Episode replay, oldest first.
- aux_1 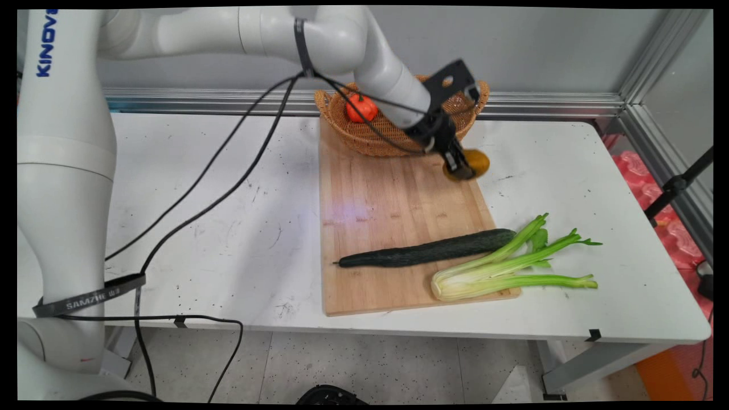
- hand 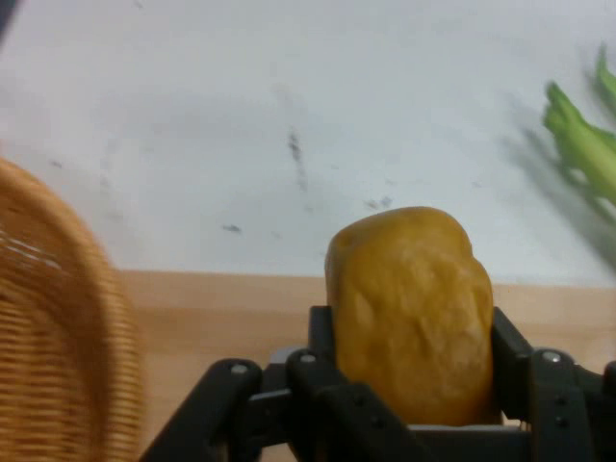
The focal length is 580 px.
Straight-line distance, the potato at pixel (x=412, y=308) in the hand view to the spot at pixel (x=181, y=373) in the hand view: 18 centimeters.
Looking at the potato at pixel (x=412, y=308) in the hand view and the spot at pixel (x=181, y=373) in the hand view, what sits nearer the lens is the potato at pixel (x=412, y=308) in the hand view.
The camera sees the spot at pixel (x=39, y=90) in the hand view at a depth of 39 centimeters.
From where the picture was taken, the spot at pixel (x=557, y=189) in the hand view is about 34 centimeters away.
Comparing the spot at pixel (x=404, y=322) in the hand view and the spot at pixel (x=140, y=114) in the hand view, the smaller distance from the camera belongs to the spot at pixel (x=404, y=322) in the hand view.
